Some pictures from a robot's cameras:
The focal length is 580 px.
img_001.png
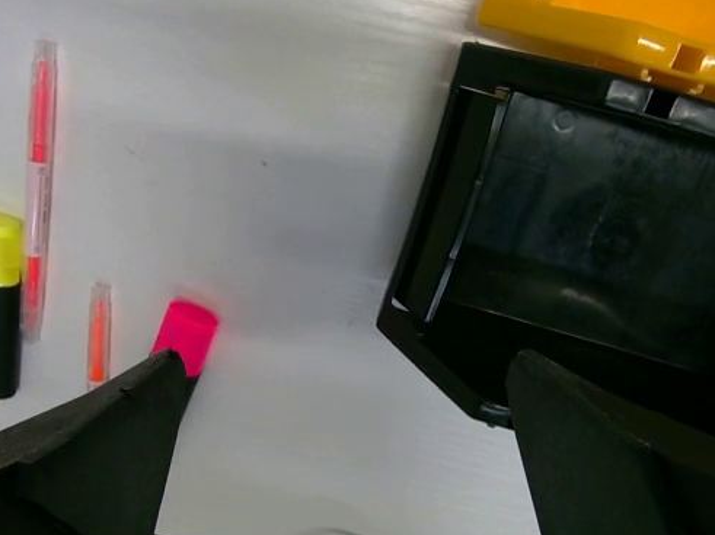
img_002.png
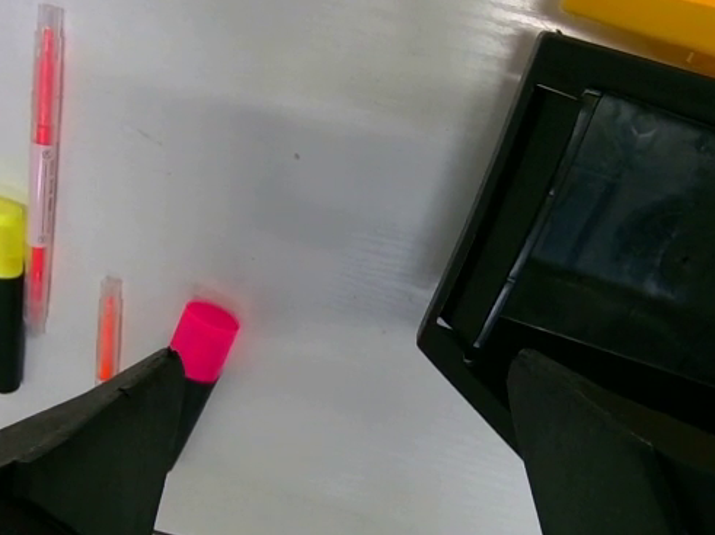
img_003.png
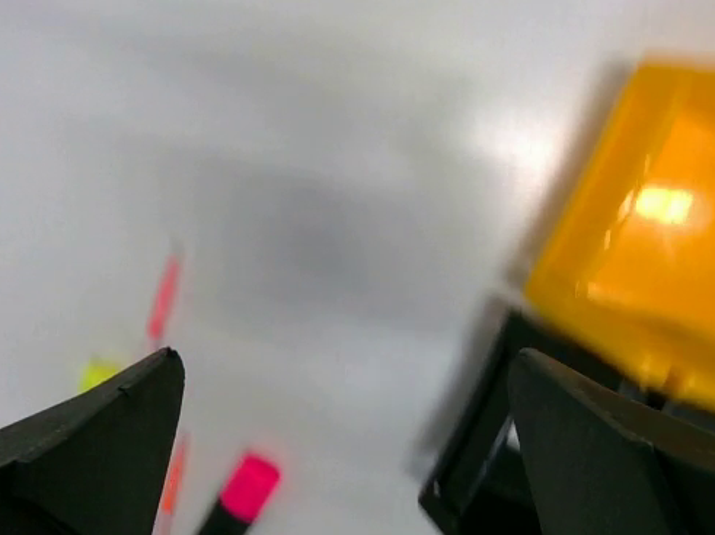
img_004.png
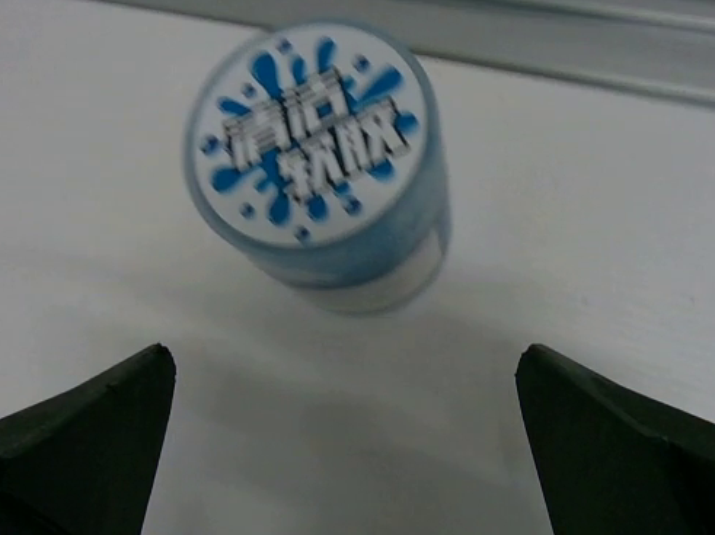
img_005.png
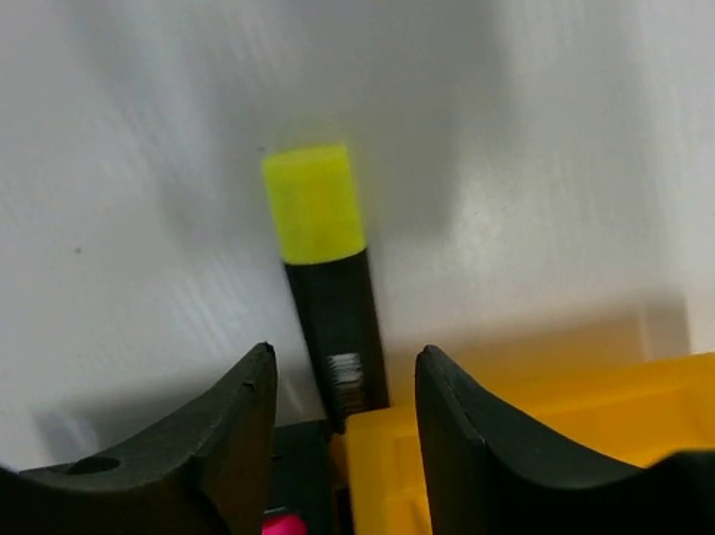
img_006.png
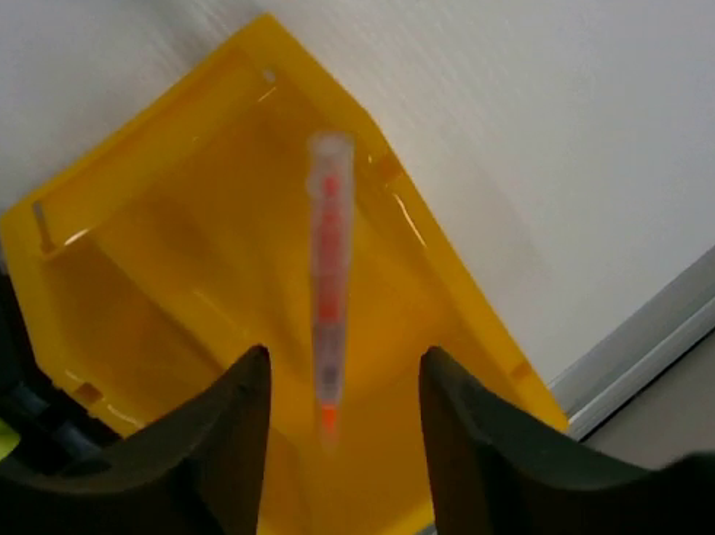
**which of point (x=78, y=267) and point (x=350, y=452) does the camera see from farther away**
Point (x=350, y=452).

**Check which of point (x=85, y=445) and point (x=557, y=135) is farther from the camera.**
Point (x=557, y=135).

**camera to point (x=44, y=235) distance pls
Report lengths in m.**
0.19 meters.

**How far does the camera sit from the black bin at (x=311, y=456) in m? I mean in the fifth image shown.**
0.18 meters.

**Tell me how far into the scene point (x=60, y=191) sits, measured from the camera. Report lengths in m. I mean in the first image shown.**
0.27 meters.

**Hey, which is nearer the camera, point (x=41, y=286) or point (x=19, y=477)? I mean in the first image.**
Point (x=19, y=477).

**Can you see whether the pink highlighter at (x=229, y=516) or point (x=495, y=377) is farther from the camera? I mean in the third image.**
The pink highlighter at (x=229, y=516).

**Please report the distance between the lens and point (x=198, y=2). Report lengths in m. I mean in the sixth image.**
0.22 meters.

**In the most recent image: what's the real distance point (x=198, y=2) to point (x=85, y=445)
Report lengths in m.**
0.16 meters.

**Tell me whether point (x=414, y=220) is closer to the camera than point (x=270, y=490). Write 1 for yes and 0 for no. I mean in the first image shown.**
1

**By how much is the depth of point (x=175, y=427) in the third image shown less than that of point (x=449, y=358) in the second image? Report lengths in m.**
0.07 meters.

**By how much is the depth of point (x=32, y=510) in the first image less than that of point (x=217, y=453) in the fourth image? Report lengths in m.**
0.12 meters.

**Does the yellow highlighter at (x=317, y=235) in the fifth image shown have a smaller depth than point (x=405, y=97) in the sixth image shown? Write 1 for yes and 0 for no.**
1

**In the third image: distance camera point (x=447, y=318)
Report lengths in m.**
0.31 meters.

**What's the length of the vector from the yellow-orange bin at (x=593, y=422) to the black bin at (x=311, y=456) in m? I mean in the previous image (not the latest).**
0.09 meters.

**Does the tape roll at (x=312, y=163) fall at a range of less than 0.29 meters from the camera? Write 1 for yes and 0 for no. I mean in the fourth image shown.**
1

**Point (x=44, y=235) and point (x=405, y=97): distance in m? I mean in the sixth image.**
0.15 meters.

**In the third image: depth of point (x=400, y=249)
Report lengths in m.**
0.30 meters.

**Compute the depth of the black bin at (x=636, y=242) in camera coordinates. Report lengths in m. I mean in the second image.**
0.22 meters.

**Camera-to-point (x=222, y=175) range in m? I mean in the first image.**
0.26 meters.

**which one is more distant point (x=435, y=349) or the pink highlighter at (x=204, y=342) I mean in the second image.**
The pink highlighter at (x=204, y=342).

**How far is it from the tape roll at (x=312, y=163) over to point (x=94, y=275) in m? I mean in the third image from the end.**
0.13 meters.

